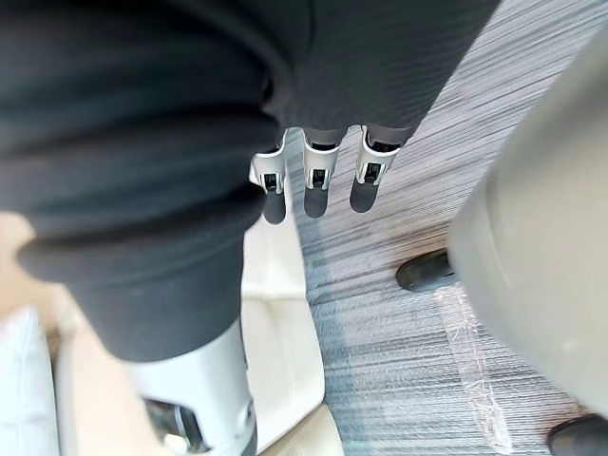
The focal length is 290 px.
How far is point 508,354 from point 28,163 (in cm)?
62.4

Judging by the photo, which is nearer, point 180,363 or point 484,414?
point 180,363

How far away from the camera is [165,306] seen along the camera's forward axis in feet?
0.19

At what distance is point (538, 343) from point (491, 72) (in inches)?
23.29

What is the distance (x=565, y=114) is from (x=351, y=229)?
50.9 centimetres

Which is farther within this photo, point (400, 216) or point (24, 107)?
point (400, 216)

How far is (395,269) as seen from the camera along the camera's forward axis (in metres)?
0.57

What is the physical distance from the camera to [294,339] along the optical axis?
496 mm

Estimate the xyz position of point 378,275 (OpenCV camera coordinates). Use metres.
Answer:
(0.166, 0.074, 0.585)

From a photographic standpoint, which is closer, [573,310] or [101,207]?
[101,207]

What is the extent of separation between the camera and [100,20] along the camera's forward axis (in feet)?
0.10

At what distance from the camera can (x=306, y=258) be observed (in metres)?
0.67

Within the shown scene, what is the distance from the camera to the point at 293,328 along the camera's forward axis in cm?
50.1

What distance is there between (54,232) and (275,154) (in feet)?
0.35

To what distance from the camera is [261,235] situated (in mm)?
514

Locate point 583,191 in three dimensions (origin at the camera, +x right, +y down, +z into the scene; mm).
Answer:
(108, -18, 106)

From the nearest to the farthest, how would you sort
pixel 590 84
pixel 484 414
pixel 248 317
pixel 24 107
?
pixel 24 107 → pixel 590 84 → pixel 248 317 → pixel 484 414

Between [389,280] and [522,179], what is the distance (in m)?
0.47

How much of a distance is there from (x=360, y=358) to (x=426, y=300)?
17.8 cm

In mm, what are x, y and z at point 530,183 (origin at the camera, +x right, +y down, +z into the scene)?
(102, -24, 125)

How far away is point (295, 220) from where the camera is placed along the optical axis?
27.11 inches

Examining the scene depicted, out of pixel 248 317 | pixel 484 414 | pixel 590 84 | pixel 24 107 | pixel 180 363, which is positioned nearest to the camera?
pixel 24 107

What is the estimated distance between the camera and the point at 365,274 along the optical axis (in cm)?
59.8
